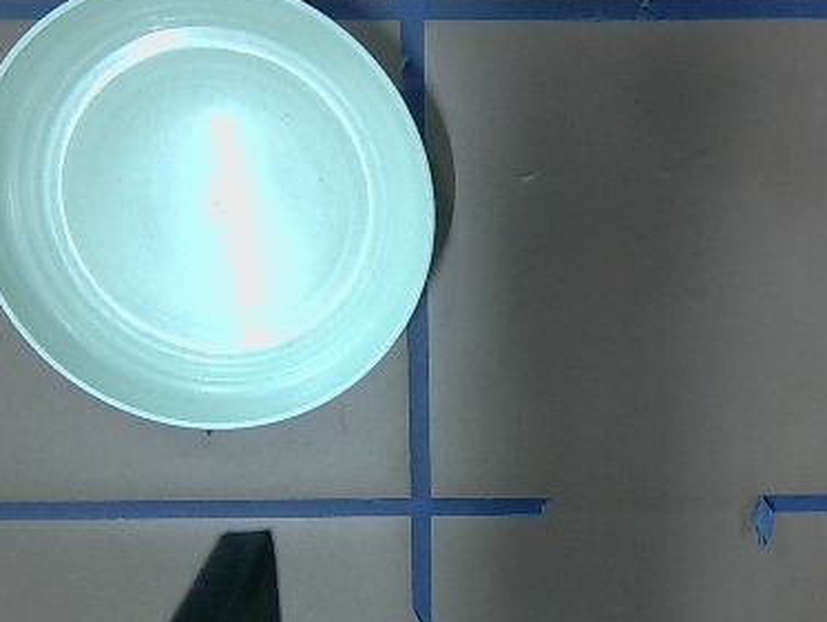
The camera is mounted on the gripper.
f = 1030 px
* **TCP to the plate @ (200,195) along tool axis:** 0.307 meters
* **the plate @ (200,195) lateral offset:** 0.157 meters left
